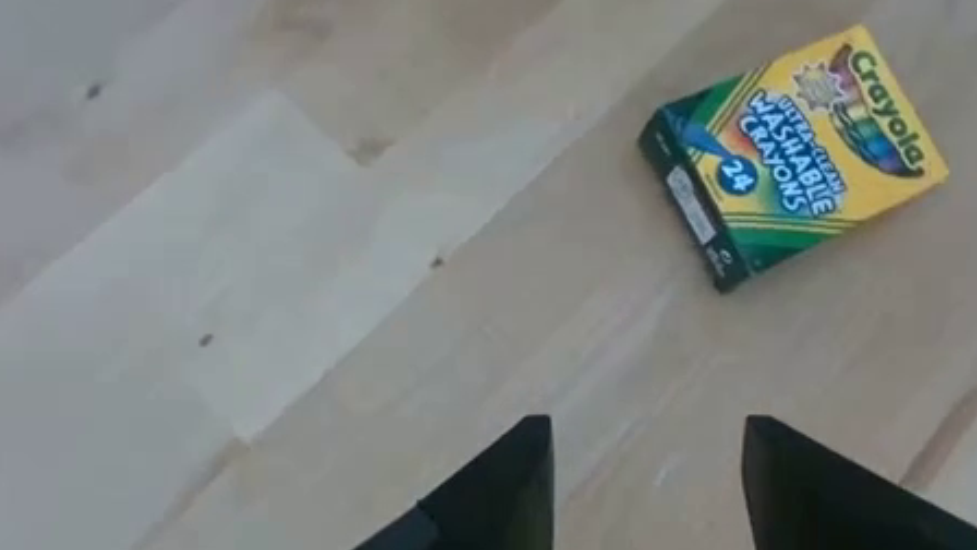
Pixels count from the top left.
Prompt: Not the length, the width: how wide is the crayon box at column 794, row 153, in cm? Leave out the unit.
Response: 6.9

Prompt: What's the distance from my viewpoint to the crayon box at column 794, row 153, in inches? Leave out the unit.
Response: 10.4

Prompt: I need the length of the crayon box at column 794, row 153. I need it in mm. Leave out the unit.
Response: 102

